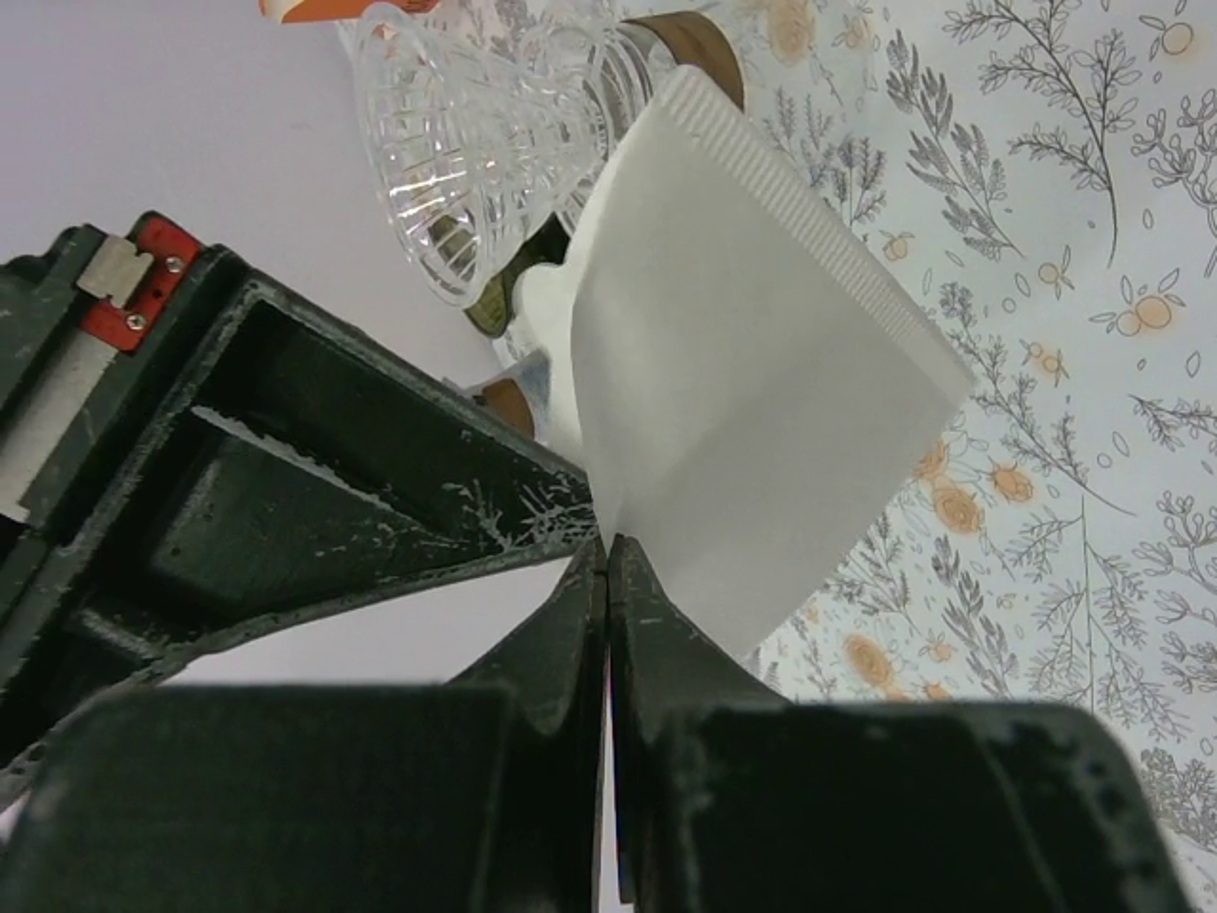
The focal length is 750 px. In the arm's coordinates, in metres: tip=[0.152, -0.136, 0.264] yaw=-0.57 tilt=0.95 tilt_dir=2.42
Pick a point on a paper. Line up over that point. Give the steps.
Paper: pixel (767, 385)
Going straight down, the gripper lands at: (870, 412)
Gap right in the picture ≈ -0.012 m
Gap up in the picture ≈ 0.013 m
Picture right, in the arm's axes = (cos(yaw), sin(yaw)) = (cos(-0.57), sin(-0.57)) = (0.842, -0.540)
Picture up, in the arm's axes = (-sin(yaw), cos(yaw)) = (0.540, 0.842)
Move = gap right × picture right + gap up × picture up = -0.012 × (0.842, -0.540) + 0.013 × (0.540, 0.842) = (-0.003, 0.017) m
Target = tip + move = (0.152, -0.136) + (-0.003, 0.017) = (0.149, -0.119) m
Length of the move = √((-0.003)² + 0.017²) = 0.017 m
Lined up to begin with (within 0.02 m)? 0.017 < 0.02, so yes
